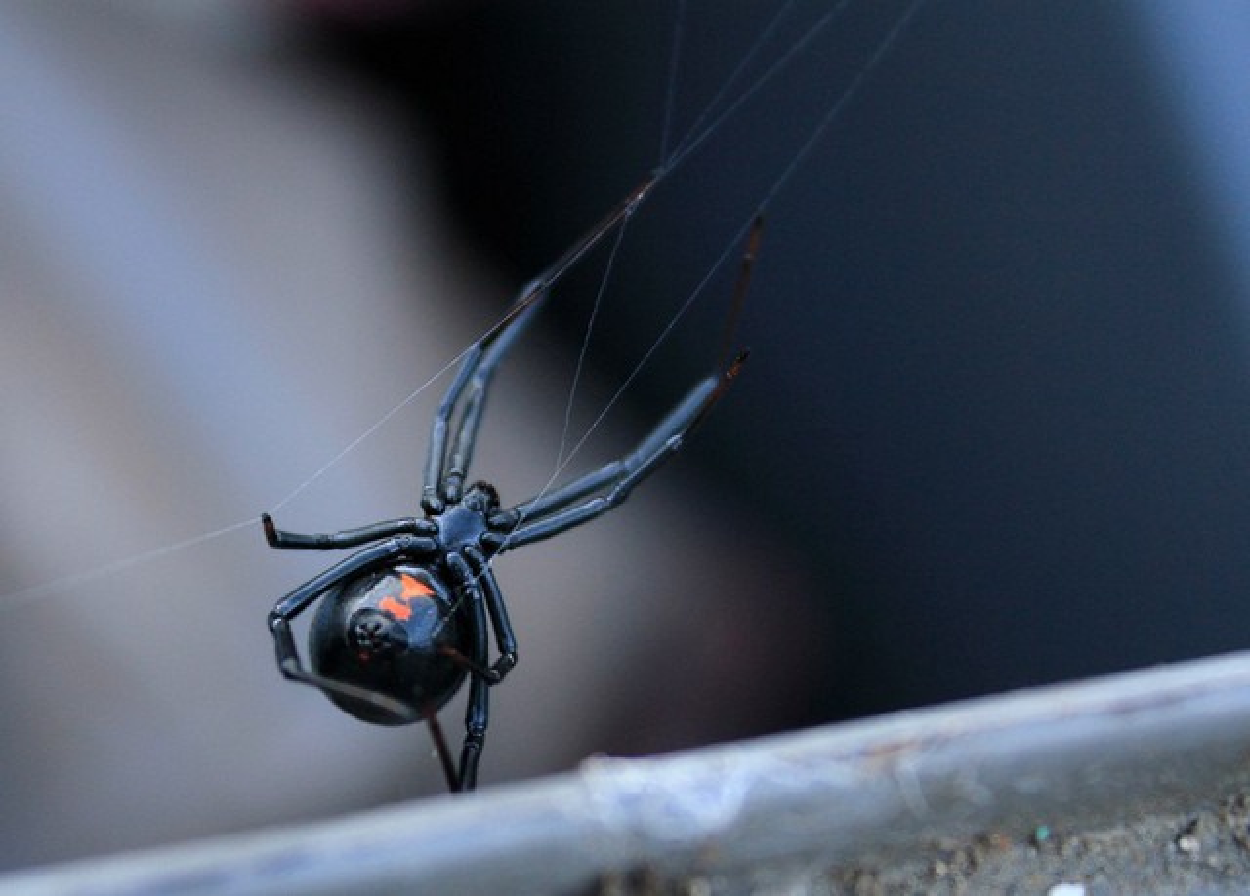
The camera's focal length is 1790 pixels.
Let me know the length of the black widow spider @ (450,551). Give it in cm. No need to be exact.
Answer:
~4 cm
